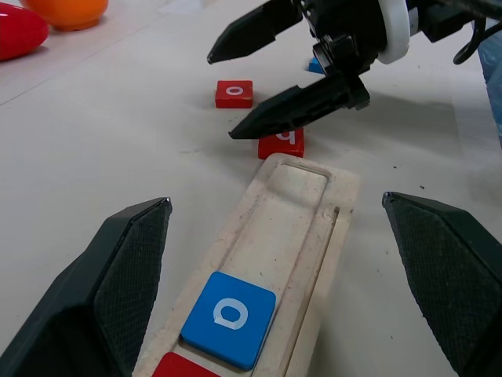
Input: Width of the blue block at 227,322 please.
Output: ~3.1 centimeters
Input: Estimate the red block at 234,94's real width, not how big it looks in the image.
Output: ~2.9 centimeters
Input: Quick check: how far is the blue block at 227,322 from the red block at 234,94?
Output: ~18.3 centimeters
